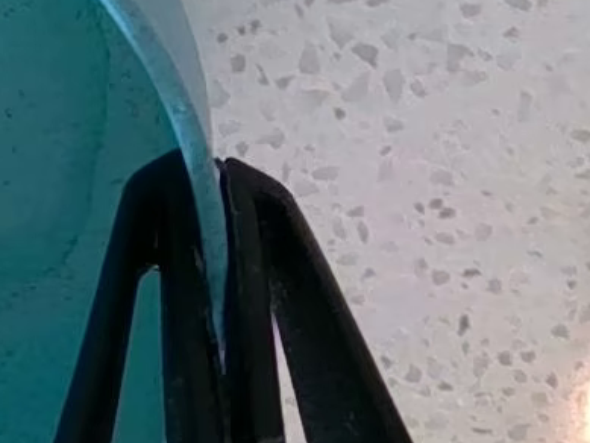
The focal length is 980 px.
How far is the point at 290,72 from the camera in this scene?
172 mm

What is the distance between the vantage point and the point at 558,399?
0.681 feet

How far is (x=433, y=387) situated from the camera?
203 millimetres

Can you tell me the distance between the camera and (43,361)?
16.2 cm

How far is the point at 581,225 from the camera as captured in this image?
19.1 cm

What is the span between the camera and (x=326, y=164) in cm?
18.0

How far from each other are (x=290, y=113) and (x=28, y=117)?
0.153 ft

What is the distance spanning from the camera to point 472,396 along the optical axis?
0.205 m

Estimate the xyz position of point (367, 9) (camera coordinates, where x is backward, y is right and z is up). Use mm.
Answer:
(-170, 11, 36)

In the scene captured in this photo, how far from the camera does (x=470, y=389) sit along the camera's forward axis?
0.205m

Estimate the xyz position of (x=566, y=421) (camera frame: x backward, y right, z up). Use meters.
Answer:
(-0.210, 0.053, -0.040)

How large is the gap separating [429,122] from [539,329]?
0.049 metres

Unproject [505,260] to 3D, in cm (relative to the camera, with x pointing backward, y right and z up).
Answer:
(-19.3, 3.8, -0.7)

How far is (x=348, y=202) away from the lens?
18.4cm

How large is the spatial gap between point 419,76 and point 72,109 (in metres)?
0.061
